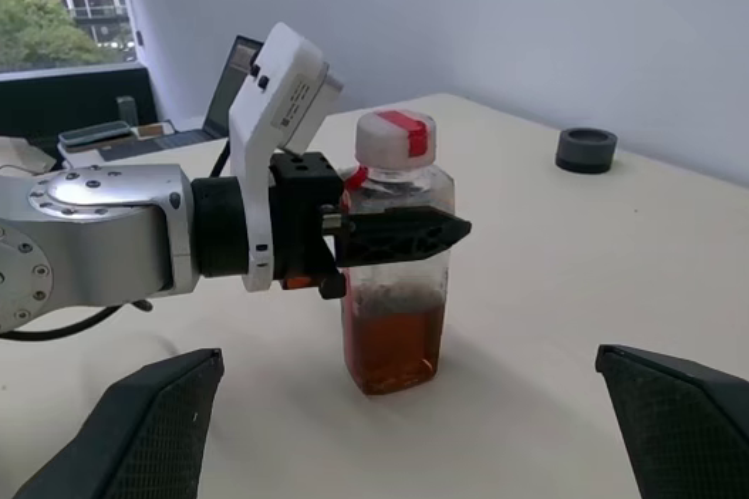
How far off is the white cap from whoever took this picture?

Roughly 10.2 inches

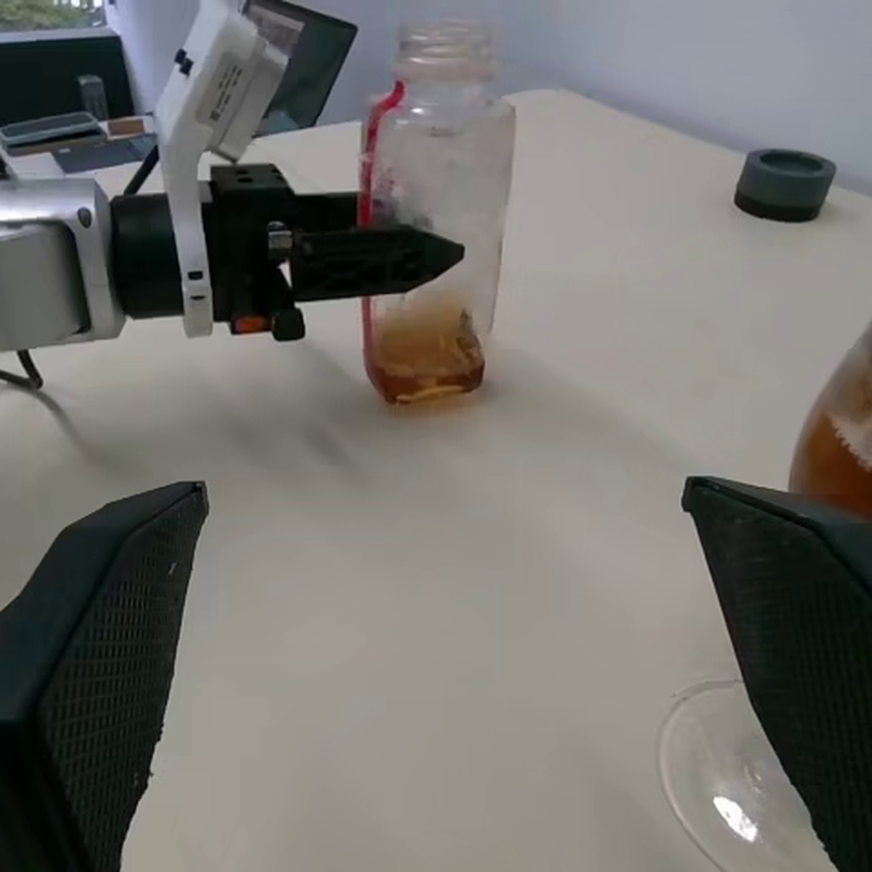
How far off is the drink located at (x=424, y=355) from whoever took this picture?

Roughly 13.4 inches

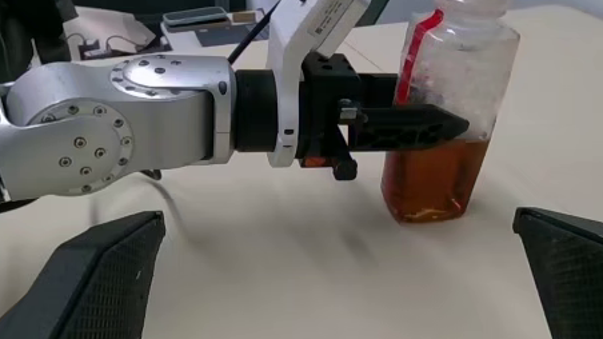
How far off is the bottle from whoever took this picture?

Roughly 11.3 inches

